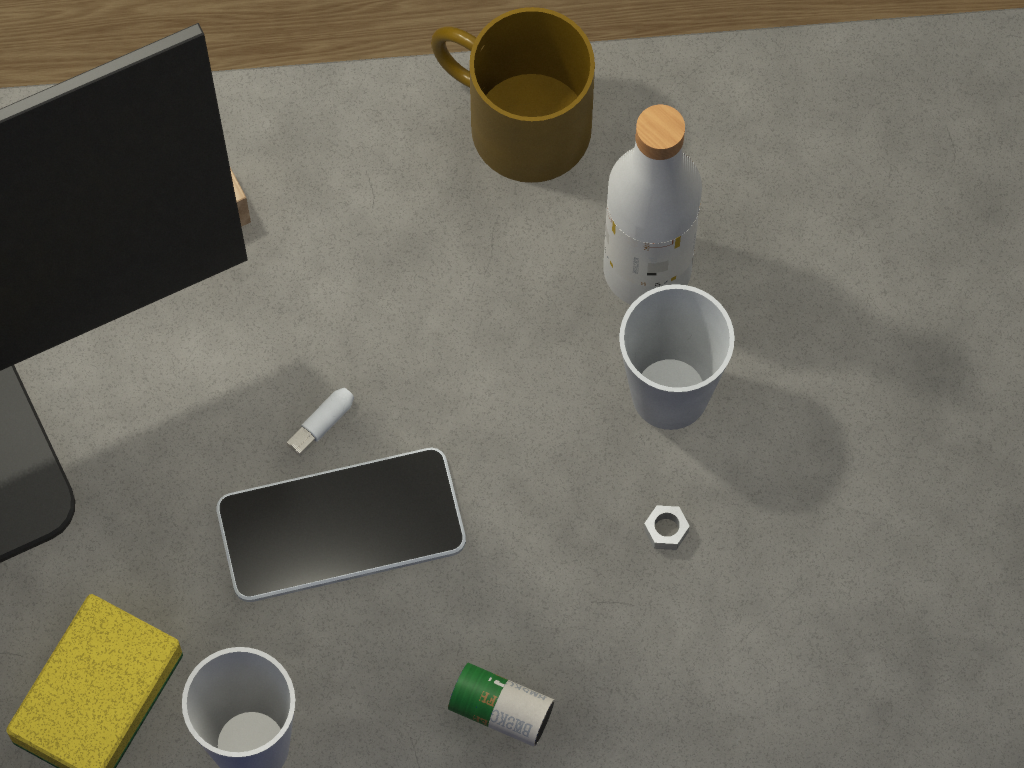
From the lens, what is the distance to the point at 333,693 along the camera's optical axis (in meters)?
2.269

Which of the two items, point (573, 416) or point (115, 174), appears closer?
point (115, 174)

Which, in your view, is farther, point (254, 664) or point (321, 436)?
point (321, 436)

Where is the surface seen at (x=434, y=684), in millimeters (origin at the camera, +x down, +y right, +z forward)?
(195, -50, 2271)

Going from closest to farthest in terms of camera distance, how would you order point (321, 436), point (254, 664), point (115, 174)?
1. point (115, 174)
2. point (254, 664)
3. point (321, 436)

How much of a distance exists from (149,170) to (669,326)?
1.326ft

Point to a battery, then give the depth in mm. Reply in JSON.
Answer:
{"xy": [501, 704], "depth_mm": 2233}

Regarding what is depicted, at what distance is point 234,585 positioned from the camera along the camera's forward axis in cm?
228.7

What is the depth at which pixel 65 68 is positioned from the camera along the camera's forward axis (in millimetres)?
3449

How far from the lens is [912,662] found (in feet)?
7.467

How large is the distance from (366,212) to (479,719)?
370mm

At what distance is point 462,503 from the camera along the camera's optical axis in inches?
91.08

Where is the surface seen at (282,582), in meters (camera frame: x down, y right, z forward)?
(0.130, -0.150, 2.286)

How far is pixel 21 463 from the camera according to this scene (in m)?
2.313

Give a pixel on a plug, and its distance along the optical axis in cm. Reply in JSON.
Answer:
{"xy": [321, 420], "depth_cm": 231.8}

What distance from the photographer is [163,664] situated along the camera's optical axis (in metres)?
2.245

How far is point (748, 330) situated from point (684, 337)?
0.063 m

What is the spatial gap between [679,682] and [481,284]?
1.005ft

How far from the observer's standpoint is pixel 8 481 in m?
2.308
